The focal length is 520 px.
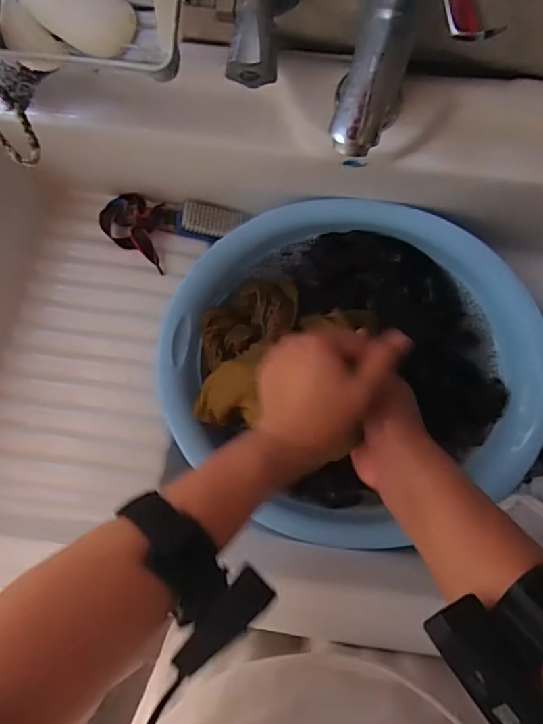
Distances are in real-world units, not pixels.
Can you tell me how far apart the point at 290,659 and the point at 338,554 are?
4.26 inches

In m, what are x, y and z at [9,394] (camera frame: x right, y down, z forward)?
(-0.282, 0.035, 0.558)

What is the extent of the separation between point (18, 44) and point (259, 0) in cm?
16.9

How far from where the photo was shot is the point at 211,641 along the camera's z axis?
303 mm

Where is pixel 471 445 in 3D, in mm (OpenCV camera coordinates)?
(211, 88, 547)

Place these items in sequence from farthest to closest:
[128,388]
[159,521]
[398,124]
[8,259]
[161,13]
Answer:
[128,388] > [8,259] > [398,124] > [161,13] > [159,521]

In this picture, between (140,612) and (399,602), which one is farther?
(399,602)

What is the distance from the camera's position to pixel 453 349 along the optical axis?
56.7 cm

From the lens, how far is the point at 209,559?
1.012 ft

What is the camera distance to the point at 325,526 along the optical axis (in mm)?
532

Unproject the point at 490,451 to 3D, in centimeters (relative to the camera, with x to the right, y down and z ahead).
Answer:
(22.7, 9.3, 53.8)

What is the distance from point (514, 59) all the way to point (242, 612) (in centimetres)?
45.9

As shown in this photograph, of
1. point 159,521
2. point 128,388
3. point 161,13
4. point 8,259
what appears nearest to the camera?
point 159,521

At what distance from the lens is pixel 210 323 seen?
55.4 centimetres

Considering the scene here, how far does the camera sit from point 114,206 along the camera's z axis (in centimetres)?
60.1

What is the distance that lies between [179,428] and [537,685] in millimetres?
365

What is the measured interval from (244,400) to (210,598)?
182 mm

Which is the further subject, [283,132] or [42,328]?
[42,328]

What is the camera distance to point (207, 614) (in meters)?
0.30

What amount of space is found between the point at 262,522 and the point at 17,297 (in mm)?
358

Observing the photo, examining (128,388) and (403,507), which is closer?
(403,507)

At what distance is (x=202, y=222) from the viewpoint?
23.79 inches

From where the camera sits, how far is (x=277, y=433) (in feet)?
1.15
